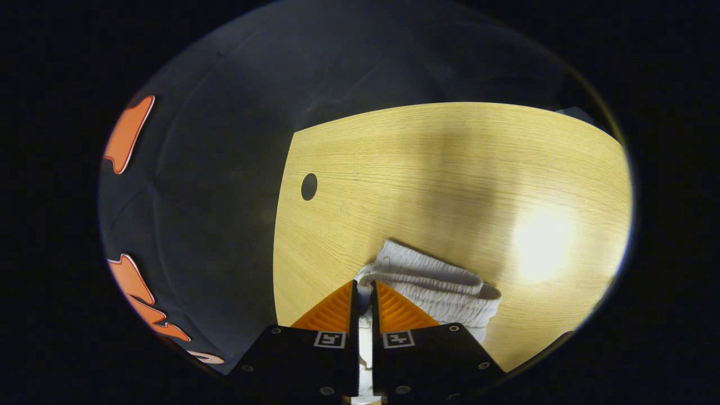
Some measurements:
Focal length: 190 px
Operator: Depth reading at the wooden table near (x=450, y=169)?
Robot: ~6.5 in
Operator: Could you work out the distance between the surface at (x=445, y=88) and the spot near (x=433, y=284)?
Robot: ~25.5 in
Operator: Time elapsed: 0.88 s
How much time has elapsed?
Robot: 0.88 s
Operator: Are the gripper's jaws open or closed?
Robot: Nearly closed
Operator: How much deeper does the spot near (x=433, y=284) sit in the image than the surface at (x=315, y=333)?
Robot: ~3.1 in
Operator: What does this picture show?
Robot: A gripper with orange fingers is at a piece of light grey fabric on a pale wooden table.
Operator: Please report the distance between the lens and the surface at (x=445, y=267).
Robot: ~5.9 in
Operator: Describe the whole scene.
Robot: A wide, rounded camera view looks down past a black and orange gripper at a light wooden table. A piece of pale grey fabric lies folded and bunched at the gripper's tips. Beyond the table is a dark surface with orange shapes at the left, and a bright glare shows on the right side of the wood.
